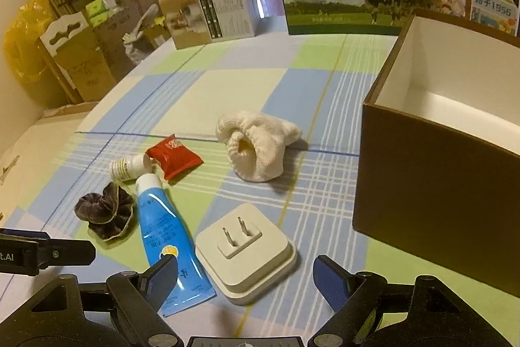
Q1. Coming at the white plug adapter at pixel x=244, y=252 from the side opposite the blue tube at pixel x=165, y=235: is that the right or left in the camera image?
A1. right

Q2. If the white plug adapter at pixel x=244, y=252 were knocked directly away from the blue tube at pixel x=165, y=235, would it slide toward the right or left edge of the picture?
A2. right

